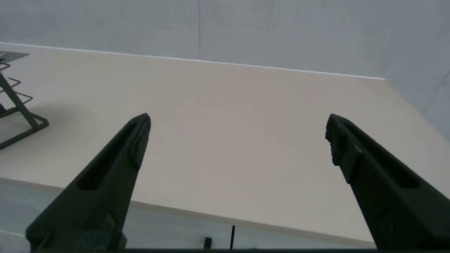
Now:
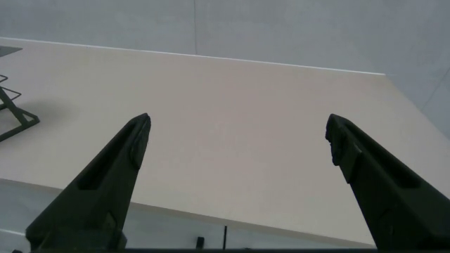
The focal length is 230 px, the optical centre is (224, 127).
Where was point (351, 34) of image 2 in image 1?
[351, 40]
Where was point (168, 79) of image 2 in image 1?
[173, 84]
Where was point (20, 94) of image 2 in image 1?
[31, 98]
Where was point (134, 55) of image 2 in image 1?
[139, 60]
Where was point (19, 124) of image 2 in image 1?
[30, 127]
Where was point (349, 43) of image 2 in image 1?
[350, 48]
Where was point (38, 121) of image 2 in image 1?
[47, 124]
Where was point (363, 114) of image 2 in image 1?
[365, 117]
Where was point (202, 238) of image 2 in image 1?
[210, 238]
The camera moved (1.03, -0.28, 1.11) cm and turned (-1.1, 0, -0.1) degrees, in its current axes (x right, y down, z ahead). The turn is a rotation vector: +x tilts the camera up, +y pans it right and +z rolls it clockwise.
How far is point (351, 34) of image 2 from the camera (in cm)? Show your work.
Same point in image 1: (351, 40)
Lens distortion: small
Without the rotation = (351, 40) rotated by (1.1, 0, 0.1) degrees = (352, 35)
Shift in x = 352 - 351 = 1 px, too small to triangulate
Depth ≈ 64.8 cm
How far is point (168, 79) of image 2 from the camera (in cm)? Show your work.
Same point in image 1: (173, 84)
Lens distortion: small
Without the rotation = (173, 84) rotated by (1.1, 0, 0.1) degrees = (173, 79)
Shift in x = 173 - 168 = 5 px, too small to triangulate
Depth ≈ 57.8 cm
